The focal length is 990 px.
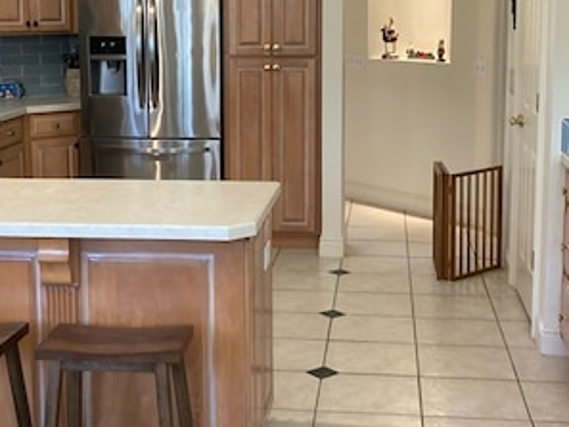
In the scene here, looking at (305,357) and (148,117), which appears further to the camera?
(148,117)

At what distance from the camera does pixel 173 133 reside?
20.0ft

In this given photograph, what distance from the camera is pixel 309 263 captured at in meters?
5.94

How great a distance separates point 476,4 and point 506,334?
288cm

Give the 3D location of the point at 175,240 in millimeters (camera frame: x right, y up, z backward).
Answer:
(-322, -78, -2897)

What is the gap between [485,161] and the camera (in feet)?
22.2

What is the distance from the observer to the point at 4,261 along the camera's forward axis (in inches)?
118

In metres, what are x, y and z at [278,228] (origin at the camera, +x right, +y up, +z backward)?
(-0.04, -0.09, -6.17)

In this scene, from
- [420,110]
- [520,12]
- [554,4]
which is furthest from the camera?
[420,110]

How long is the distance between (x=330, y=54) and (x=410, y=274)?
4.48ft

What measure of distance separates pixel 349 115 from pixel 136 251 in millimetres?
4986

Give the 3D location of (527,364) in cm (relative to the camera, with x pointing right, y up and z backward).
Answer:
(103, -64, -433)

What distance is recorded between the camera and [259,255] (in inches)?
126

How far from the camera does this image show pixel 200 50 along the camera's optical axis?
5.95 meters

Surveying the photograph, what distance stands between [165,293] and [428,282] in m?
2.84

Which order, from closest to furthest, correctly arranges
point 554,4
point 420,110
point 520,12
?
point 554,4 → point 520,12 → point 420,110

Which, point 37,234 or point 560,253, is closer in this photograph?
point 37,234

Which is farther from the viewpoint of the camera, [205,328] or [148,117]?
[148,117]

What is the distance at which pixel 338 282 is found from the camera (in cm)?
556

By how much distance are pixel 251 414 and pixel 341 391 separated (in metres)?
0.96

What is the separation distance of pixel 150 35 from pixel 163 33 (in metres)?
0.08

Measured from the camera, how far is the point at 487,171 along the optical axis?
18.8 ft

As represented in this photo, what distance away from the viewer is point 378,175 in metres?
7.66
